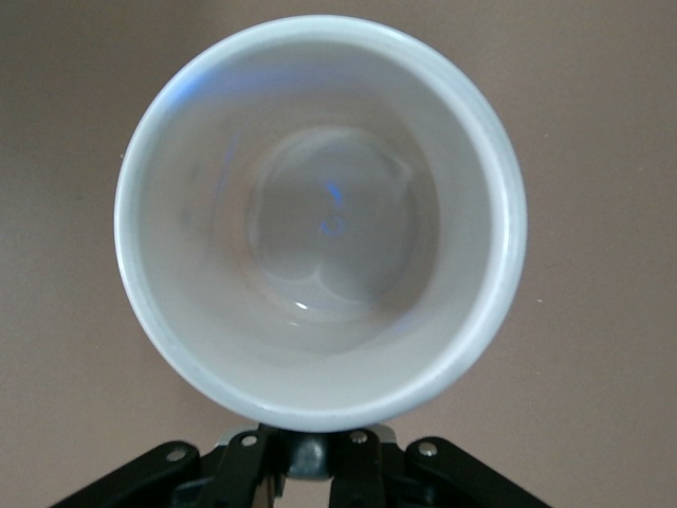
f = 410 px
Where in the image do you see the mug, and how far from the camera (in cm)?

(316, 216), 18 centimetres

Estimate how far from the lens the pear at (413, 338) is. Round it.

Not in this picture.

